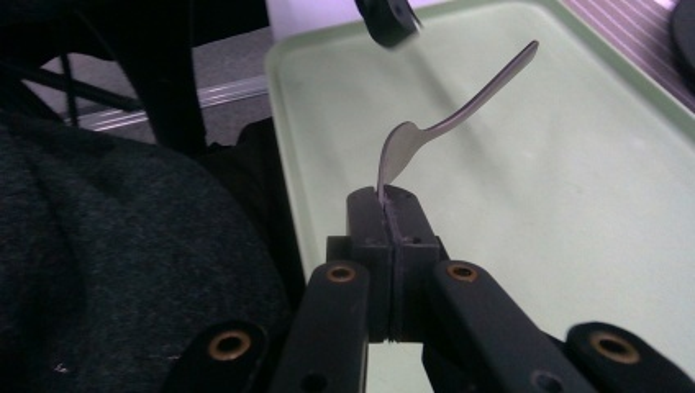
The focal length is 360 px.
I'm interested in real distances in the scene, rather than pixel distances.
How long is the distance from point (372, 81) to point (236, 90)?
112.9 cm

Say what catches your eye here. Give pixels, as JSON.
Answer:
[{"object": "spoon", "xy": [464, 110]}]

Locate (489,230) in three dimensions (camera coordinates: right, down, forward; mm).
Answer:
(85, 19, 211)

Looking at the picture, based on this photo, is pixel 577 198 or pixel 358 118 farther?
pixel 358 118

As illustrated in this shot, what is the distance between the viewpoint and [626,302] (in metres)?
0.183

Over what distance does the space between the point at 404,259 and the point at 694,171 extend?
0.246m

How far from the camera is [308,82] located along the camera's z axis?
0.967 feet

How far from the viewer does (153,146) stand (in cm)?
29.1

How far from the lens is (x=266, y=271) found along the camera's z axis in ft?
0.777

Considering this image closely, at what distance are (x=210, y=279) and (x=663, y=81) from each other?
34.8 cm

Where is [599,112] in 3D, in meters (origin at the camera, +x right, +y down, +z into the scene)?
(0.180, -0.061, 0.251)

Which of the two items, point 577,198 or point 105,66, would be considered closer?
point 577,198

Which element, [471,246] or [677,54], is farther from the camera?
[677,54]

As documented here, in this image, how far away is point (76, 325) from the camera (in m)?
0.160

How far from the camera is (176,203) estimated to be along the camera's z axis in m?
0.242

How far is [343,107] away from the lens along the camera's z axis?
0.910ft

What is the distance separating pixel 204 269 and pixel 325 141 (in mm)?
119

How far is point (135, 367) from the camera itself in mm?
162
